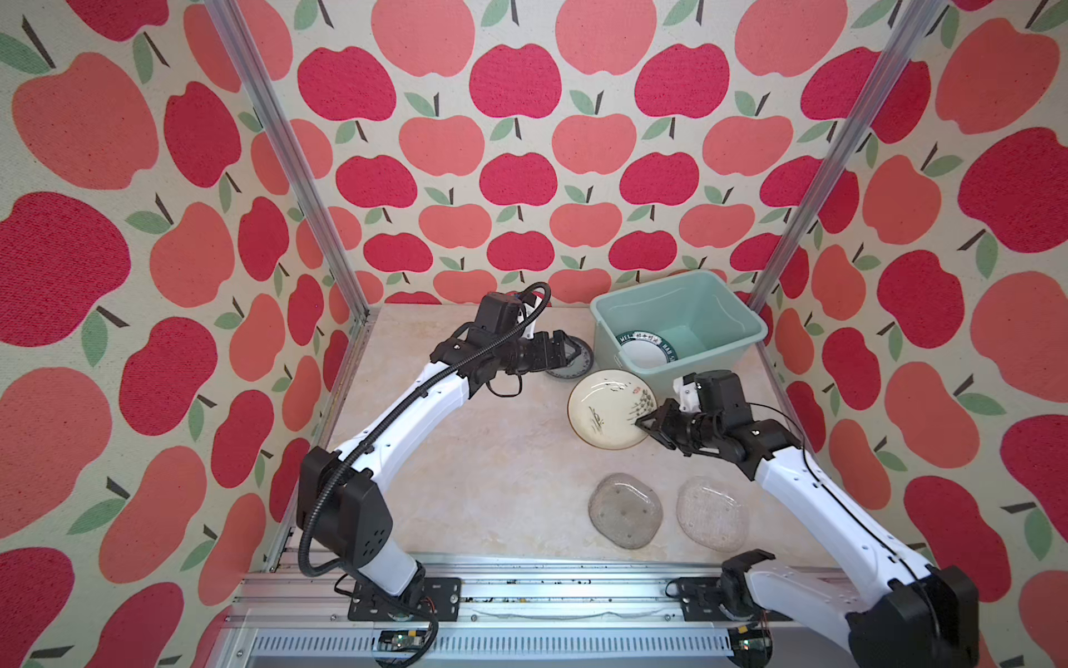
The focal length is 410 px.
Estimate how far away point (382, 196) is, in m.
0.998
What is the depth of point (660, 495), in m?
0.869
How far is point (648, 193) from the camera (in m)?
1.001
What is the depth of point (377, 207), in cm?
101.9
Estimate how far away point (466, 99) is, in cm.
84.3
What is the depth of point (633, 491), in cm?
88.2
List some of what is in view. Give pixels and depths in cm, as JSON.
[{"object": "grey glass plate", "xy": [624, 510], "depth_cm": 86.7}, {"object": "clear glass plate", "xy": [712, 512], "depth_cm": 85.7}]
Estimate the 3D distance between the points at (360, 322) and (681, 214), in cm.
98.0
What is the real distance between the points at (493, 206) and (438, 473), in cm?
65.5
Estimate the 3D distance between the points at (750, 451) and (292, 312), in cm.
94.0
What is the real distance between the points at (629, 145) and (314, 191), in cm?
74.1
